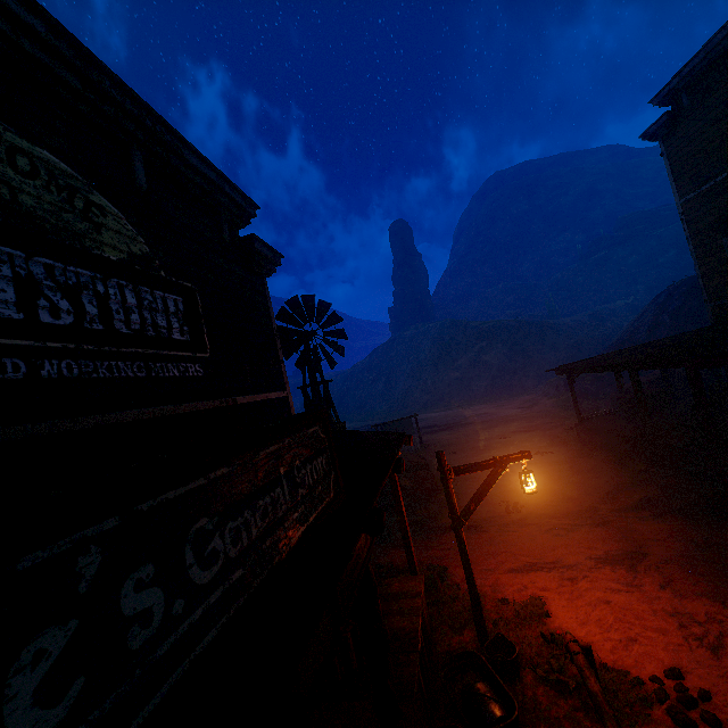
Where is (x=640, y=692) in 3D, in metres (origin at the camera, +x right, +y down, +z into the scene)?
(3.74, 4.43, 4.91)

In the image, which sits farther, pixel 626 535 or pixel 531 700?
pixel 626 535

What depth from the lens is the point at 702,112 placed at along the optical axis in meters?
12.2

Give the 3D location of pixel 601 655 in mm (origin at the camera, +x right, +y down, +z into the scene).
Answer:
(3657, 4499, 5613)

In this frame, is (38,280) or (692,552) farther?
(692,552)

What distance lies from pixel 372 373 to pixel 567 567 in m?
64.7

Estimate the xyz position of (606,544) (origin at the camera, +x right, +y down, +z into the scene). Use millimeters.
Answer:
(5713, 4241, 8562)

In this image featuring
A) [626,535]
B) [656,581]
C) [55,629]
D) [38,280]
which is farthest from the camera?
[626,535]

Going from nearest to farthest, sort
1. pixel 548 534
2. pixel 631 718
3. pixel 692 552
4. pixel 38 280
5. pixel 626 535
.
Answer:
pixel 38 280 → pixel 631 718 → pixel 692 552 → pixel 626 535 → pixel 548 534

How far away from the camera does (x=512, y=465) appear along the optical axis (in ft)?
52.9

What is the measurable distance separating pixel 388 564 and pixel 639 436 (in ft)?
33.8

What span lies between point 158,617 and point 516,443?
831 inches

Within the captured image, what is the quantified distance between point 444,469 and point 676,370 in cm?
2174

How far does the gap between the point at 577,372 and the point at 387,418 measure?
36.7 m

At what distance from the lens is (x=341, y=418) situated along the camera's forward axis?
65.7m

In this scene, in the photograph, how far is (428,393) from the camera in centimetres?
5153

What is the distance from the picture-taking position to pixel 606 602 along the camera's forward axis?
6715mm

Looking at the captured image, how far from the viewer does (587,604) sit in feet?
22.1

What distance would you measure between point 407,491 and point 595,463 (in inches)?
289

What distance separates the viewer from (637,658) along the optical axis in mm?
5438

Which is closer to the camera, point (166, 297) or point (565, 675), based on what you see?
point (166, 297)

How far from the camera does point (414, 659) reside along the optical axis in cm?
502

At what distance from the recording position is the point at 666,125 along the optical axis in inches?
525
